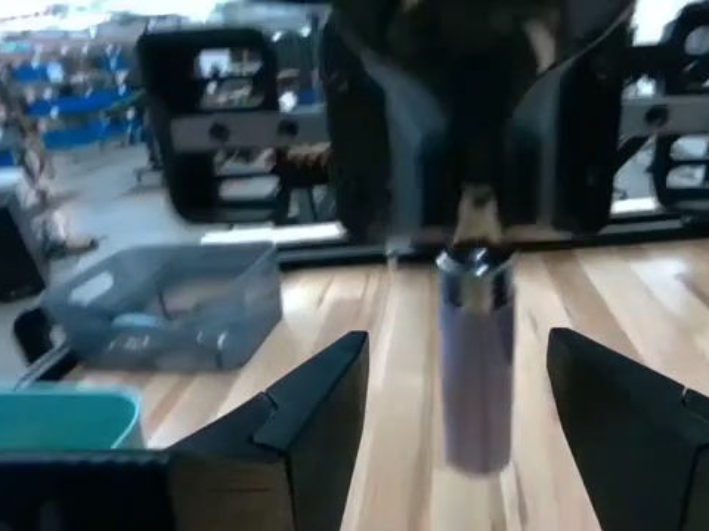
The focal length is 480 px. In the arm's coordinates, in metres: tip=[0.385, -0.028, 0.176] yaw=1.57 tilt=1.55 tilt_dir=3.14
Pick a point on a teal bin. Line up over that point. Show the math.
Teal bin: at (42, 419)
Where the gripper would land: below the image
Offset right in the image ≈ -0.268 m
Offset up in the image ≈ 0.156 m
Image right, in the arm's axes = (cos(yaw), sin(yaw)) = (cos(1.57), sin(1.57)) = (0.001, 1.000)
Image up, in the arm's axes = (-sin(yaw), cos(yaw)) = (-1.000, 0.001)
Move = offset right * image right + offset up * image up = -0.268 * (0.001, 1.000) + 0.156 * (-1.000, 0.001) = (-0.156, -0.268) m
Target = tip + move = (0.385, -0.028) + (-0.156, -0.268) = (0.229, -0.296) m
Length of the move = sqrt((-0.156)^2 + (-0.268)^2) = 0.310 m
Already lined up (within 0.02 m)? 0.310 >= 0.02, so no
